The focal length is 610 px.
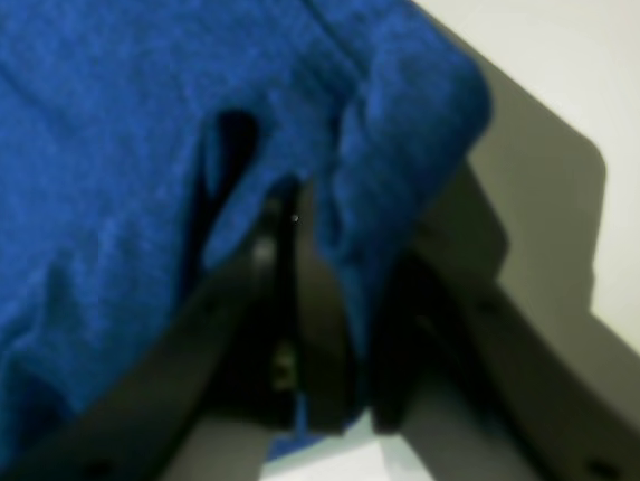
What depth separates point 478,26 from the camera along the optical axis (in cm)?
13.4

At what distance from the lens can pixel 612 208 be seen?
0.116 m

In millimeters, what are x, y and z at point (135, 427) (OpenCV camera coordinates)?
(-19, 20, 67)

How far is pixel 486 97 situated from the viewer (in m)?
0.130

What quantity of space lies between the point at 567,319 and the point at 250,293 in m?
0.068

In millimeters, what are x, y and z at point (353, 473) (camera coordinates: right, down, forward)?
(9, 56, 147)

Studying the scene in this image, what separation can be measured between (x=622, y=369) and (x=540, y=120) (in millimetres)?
53

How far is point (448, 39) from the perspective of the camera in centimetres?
13.7

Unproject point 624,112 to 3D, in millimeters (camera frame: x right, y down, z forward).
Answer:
(60, -25, 115)

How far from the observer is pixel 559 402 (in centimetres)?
6.6

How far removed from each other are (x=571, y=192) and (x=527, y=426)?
73mm

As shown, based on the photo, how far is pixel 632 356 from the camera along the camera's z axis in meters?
0.112

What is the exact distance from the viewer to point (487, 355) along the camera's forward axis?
0.073 m

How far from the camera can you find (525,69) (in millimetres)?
128

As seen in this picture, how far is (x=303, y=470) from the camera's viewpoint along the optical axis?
0.157 m
